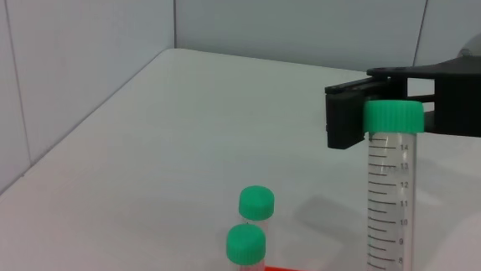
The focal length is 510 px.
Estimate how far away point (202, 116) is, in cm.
63.2
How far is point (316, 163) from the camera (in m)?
0.56
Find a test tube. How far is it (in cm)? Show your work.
Pixel: (246, 240)
Edge pixels: (227, 255), (264, 255)
Size in the image = 264 − 227 = 37 px
True size ≈ 2.0 cm
Distance from the camera = focal length × true size / size in the image = 510 × 2.0 / 37 = 27.6 cm
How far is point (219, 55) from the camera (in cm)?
81.6
